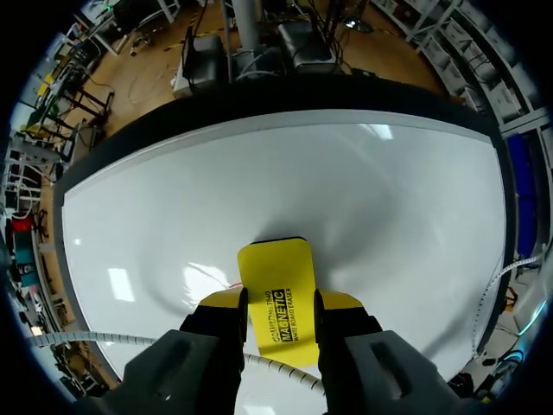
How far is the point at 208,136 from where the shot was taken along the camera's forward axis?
0.151 m

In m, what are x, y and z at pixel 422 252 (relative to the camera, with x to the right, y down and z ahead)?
(0.148, 0.042, 0.146)

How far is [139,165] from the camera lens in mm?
151

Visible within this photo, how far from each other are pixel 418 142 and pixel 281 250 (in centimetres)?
18.8

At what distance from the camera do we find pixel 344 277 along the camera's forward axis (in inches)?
5.75

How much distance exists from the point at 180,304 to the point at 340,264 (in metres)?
0.160

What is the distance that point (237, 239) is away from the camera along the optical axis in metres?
0.148

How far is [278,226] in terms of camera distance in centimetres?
14.8

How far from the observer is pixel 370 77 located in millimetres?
157

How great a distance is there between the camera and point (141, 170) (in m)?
0.151

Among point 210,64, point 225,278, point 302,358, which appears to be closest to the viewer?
point 302,358

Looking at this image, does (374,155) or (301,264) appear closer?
(301,264)

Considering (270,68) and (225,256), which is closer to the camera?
(225,256)

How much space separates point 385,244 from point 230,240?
0.139 m

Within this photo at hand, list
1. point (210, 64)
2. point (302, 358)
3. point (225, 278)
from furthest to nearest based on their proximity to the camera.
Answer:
1. point (210, 64)
2. point (225, 278)
3. point (302, 358)

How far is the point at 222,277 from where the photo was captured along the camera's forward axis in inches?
5.78

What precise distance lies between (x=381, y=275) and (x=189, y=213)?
0.610 ft

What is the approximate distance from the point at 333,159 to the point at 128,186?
218 mm

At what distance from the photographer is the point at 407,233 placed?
14.6 cm

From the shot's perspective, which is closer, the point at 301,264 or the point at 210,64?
the point at 301,264

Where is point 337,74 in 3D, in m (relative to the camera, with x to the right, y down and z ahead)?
(0.064, -0.156, 0.157)

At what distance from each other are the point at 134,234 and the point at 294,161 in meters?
0.182

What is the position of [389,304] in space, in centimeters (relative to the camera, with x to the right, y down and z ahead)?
(11.1, 9.5, 14.4)
